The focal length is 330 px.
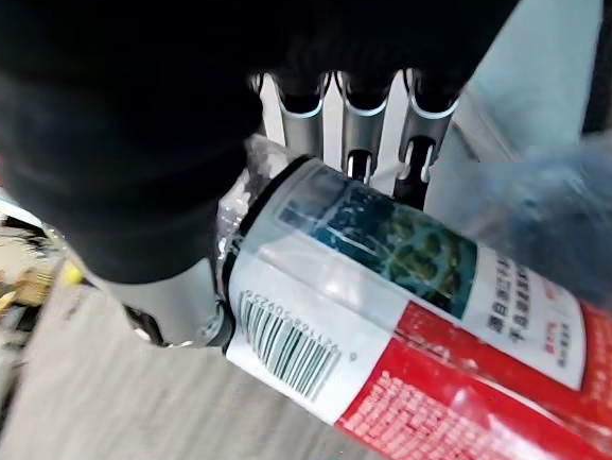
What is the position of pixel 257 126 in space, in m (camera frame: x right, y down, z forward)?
(-0.009, -0.018, 0.059)

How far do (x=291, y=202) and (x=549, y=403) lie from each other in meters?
0.069

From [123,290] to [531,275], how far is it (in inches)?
3.78

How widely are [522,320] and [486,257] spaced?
1.7 centimetres

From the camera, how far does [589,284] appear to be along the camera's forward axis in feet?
0.502

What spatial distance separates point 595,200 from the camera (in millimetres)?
155

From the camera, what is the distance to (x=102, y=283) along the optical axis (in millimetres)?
62

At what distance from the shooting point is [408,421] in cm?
7.3

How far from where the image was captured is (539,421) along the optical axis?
66 millimetres

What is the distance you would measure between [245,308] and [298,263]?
0.061 ft

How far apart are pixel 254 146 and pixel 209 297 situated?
0.137ft

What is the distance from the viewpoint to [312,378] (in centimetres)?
7.8

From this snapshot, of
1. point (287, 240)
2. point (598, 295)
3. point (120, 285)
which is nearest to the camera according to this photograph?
point (120, 285)

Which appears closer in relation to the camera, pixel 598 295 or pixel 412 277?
pixel 412 277

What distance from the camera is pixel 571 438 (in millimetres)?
64

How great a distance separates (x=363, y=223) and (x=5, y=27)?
0.071 m

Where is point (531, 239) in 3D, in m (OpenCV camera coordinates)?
(0.107, 0.005, 0.163)

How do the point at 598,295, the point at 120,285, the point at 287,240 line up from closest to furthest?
1. the point at 120,285
2. the point at 287,240
3. the point at 598,295

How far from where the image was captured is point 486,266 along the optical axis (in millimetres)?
86

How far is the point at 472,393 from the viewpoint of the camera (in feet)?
0.225

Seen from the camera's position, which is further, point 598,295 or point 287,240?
point 598,295

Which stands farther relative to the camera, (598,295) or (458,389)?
(598,295)

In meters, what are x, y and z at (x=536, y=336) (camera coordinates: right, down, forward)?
(0.051, 0.023, 0.075)
